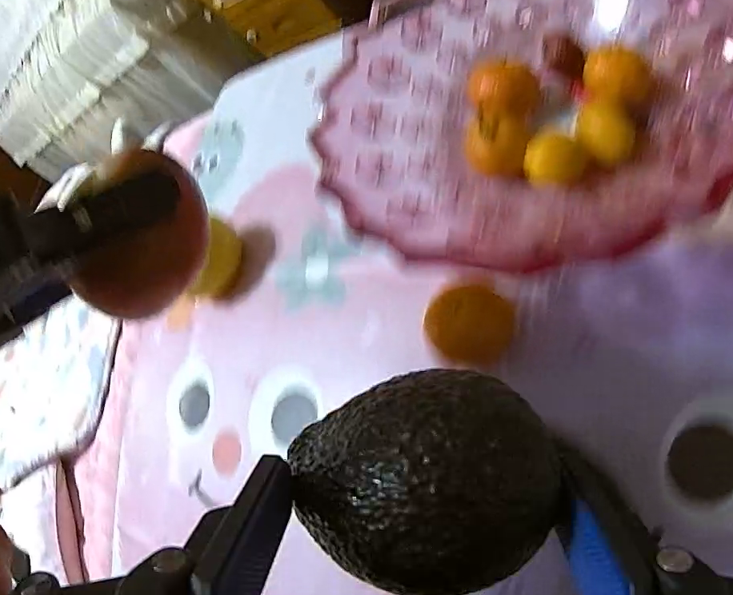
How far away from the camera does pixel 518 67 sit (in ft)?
0.835

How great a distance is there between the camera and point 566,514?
98 mm

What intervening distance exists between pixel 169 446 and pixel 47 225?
0.315 meters

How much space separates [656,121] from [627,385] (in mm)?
154

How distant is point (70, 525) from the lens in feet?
2.162

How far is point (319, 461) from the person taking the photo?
0.109 metres

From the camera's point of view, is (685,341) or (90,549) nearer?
(685,341)

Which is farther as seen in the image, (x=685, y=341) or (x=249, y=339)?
(x=249, y=339)

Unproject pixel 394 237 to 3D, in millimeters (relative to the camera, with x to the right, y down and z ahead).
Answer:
(13, -27, 222)

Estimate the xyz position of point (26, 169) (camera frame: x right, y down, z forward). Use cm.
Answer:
(-184.6, -71.3, 211.3)

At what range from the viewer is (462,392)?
0.350 ft

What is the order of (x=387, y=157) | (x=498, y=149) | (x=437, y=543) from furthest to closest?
(x=387, y=157) → (x=498, y=149) → (x=437, y=543)

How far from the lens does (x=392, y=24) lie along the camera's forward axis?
1.004 feet

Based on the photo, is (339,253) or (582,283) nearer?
(582,283)

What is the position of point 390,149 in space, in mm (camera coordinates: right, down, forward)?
(13, -90, 287)

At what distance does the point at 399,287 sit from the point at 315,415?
0.095 metres

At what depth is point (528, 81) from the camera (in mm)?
254

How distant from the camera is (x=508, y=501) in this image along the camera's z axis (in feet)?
0.302

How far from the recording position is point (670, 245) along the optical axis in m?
0.212

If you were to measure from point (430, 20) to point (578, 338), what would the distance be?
24.0 cm

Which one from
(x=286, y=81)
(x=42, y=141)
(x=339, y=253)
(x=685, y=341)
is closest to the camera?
(x=685, y=341)

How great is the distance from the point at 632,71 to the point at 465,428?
0.761ft

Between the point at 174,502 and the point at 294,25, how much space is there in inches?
52.78
